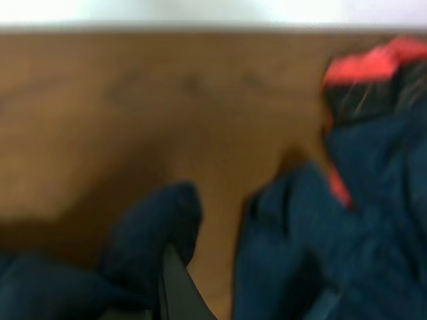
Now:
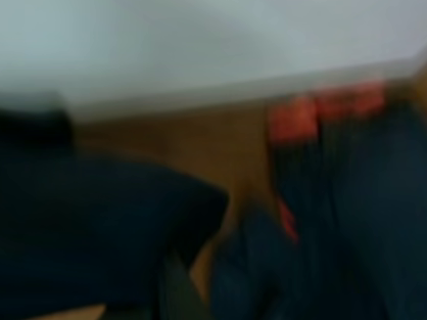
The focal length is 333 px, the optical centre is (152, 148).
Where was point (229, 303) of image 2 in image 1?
[260, 268]
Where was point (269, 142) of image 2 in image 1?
[326, 80]
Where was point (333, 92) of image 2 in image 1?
[409, 31]
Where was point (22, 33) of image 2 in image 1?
out of view
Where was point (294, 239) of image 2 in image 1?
[346, 201]
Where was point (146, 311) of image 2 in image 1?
on the gripper
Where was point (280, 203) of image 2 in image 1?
[333, 156]
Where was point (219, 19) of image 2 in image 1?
out of view
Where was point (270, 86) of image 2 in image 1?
[340, 8]
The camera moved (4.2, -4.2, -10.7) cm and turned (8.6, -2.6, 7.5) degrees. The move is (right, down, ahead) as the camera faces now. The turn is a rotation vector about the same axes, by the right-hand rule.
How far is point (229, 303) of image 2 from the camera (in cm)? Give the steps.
In image 1: (260, 268)
Lens distortion: small
With the camera's turn undone = (260, 268) rotated by (-8.6, 2.6, -7.5) degrees = (304, 313)
Shift in x = 304 - 229 = 75 px
Pixels from centre = 304 - 152 = 152 px
Depth = (focal length * move right - pixels from centre * move ahead) / shift = (333 * 4.2 - 152 * (-10.7)) / 75 = (1398.6 - (-1626.4)) / 75 = 3025 / 75 = 40.3 cm
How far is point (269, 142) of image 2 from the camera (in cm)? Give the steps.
In image 1: (326, 80)
Lens distortion: small
With the camera's turn undone = (326, 80) rotated by (-8.6, 2.6, -7.5) degrees = (334, 107)
Shift in x = 334 - 269 = 65 px
Pixels from centre = 334 - 152 = 182 px
Depth = (focal length * move right - pixels from centre * move ahead) / shift = (333 * 4.2 - 182 * (-10.7)) / 65 = (1398.6 - (-1947.4)) / 65 = 3346 / 65 = 51.5 cm
